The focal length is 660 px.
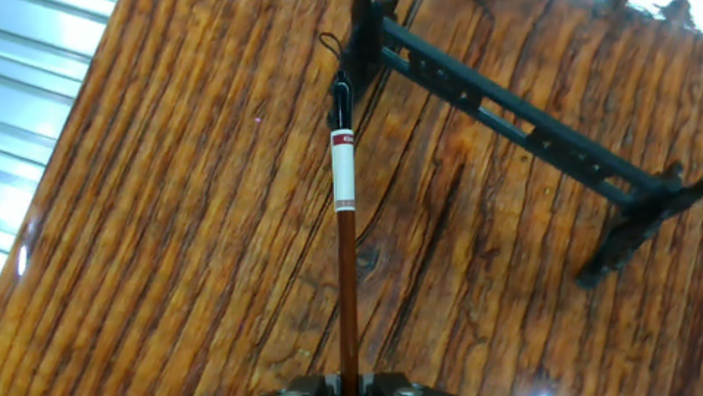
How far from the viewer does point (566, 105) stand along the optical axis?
576mm

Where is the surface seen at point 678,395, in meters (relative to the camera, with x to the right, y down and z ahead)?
(0.261, 0.157, 0.528)

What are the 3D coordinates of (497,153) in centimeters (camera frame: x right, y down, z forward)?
(12.5, -3.8, 57.0)

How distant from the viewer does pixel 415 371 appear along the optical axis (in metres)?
0.539

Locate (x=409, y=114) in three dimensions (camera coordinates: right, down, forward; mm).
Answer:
(51, -73, 579)

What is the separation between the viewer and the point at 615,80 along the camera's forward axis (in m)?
0.581

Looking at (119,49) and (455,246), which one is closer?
(455,246)

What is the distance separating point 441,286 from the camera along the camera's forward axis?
0.551 metres

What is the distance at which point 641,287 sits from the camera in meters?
0.545

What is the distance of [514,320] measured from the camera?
0.543 m

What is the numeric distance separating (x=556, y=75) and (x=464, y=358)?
25.6 centimetres

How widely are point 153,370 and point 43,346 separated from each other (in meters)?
0.094

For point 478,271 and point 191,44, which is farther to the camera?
point 191,44

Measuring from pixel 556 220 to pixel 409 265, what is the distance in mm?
129

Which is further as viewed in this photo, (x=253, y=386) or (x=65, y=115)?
(x=65, y=115)

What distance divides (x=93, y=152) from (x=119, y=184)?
1.49 inches

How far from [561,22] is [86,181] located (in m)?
0.437

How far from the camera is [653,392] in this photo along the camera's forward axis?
0.529 metres

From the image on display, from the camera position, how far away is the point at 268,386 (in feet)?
1.769

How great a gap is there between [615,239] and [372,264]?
0.192 metres

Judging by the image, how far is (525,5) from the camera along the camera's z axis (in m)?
0.596
